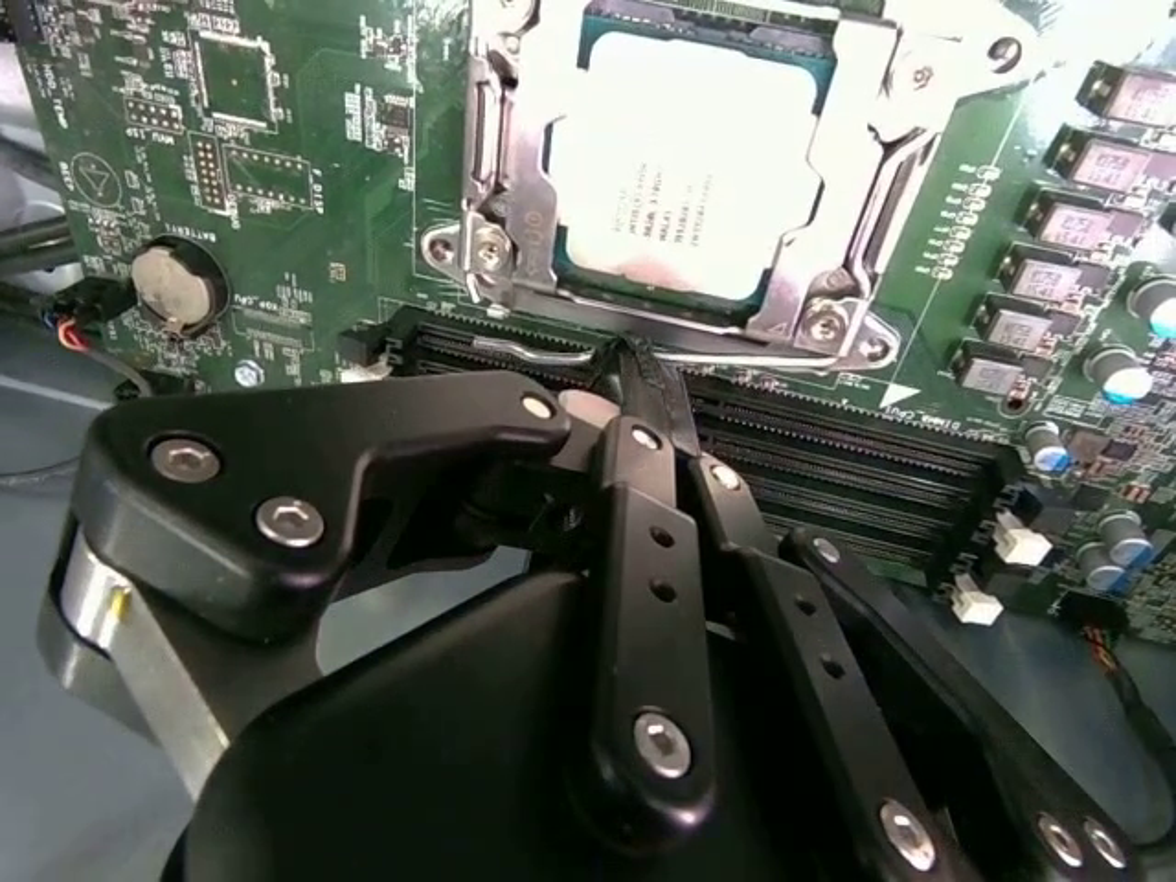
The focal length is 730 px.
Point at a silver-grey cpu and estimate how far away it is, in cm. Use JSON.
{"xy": [686, 175], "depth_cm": 13.3}
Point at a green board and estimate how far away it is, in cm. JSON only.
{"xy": [278, 164], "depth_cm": 15.7}
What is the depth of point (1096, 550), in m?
0.166
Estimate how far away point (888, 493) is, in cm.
17.0
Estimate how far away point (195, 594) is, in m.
0.069
